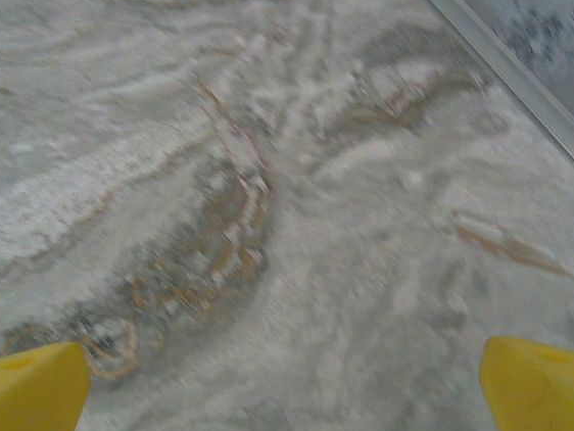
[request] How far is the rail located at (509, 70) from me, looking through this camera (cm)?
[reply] 23.6 centimeters.
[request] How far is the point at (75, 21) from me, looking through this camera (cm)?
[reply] 21.2 centimeters.
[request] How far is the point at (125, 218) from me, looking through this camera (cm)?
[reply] 16.5 centimeters.
